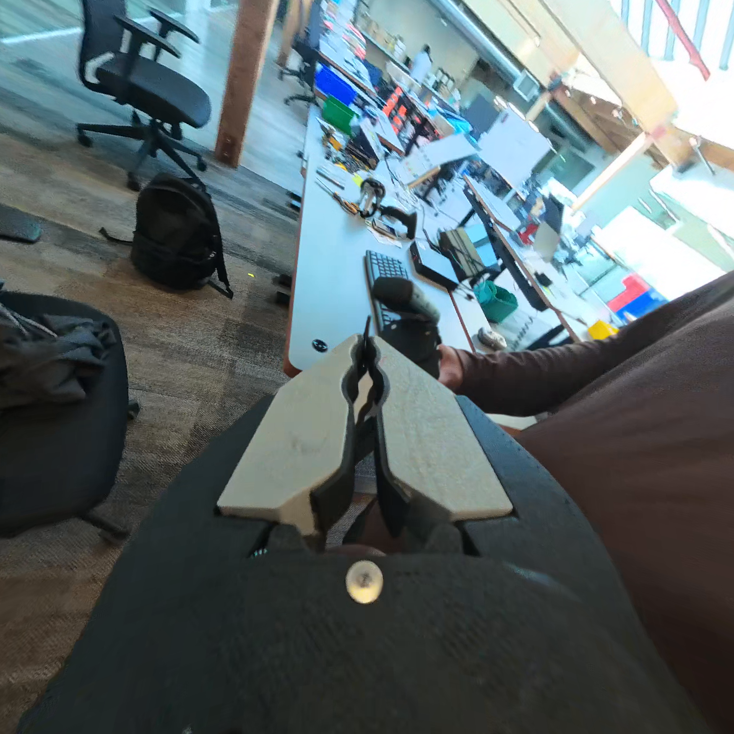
Q: Tell me the depth offset from the surface at (69, 479) to the surface at (84, 253). A rough figure will do.
A: Approximately 31 in.
Q: Under 40 in from the camera, the surface at (224, 325)?
A: no
Q: How far is the surface at (463, 302) from me, looking through this camera? A rough figure will do.
A: I'd say 47 in.
Q: distance from camera to the surface at (122, 568)? A rough figure will do.
A: The camera is 2 in from the surface at (122, 568).
